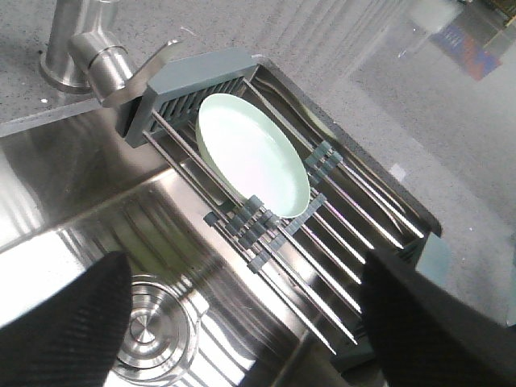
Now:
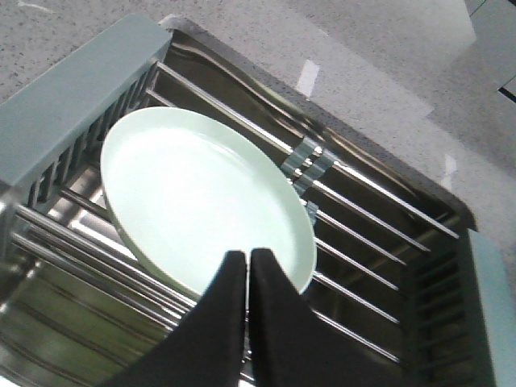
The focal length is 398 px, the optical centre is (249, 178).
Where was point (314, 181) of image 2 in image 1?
[325, 176]
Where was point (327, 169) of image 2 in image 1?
[334, 167]
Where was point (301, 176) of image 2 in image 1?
[317, 170]
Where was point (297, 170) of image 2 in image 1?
[315, 165]
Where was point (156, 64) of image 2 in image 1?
[244, 79]
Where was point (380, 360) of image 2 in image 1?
[339, 299]
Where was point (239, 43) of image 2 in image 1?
[298, 80]
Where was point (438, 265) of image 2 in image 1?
[402, 254]
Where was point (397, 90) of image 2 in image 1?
[412, 143]
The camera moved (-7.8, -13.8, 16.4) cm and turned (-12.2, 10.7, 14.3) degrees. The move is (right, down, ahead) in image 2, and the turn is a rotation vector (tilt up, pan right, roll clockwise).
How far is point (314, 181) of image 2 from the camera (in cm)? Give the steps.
Match in image 1: (325, 176)
Lens distortion: small
Without the rotation = (325, 176) rotated by (12.2, -10.7, -14.3) degrees = (238, 81)
Disparity in y = 81 − 181 = -100 px
Pixels from centre = 81 − 178 = -97 px
Depth = (focal length × move down − pixels from centre × move ahead) / disparity = (398 × (-13.8) − (-97) × 16.4) / (-100) = (-5492.4 − (-1590.8)) / (-100) = -3901.6 / (-100) = 39.0 cm
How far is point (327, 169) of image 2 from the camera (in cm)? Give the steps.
Match in image 1: (334, 167)
Lens distortion: small
Without the rotation = (334, 167) rotated by (12.2, -10.7, -14.3) degrees = (244, 70)
Disparity in y = 70 − 169 = -99 px
Pixels from centre = 70 − 178 = -108 px
Depth = (focal length × move down − pixels from centre × move ahead) / disparity = (398 × (-13.8) − (-108) × 16.4) / (-99) = (-5492.4 − (-1771.2)) / (-99) = -3721.2 / (-99) = 37.6 cm
